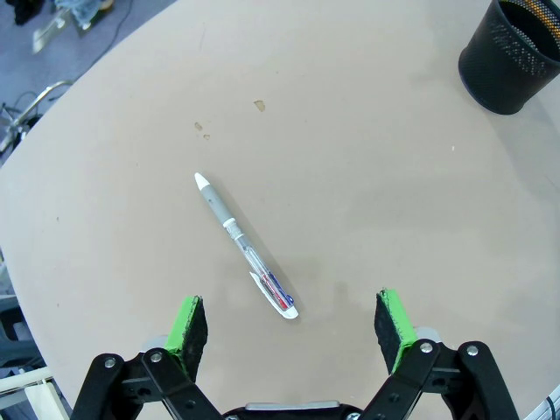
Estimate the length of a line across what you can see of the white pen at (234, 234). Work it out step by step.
True size ≈ 13.6 cm
Opposite edges: (195, 180), (293, 318)
Size in the image = √((293 − 195)² + (318 − 180)²) = 169 px
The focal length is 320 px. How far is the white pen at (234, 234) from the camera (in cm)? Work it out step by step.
Distance = focal length × true size / size in the image = 320 × 13.6 / 169 = 25.8 cm
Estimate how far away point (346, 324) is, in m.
0.233
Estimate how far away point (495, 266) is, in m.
0.219
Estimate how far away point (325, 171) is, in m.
0.248
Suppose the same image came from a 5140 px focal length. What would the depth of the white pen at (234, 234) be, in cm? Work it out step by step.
Distance = focal length × true size / size in the image = 5140 × 13.6 / 169 = 413.6 cm
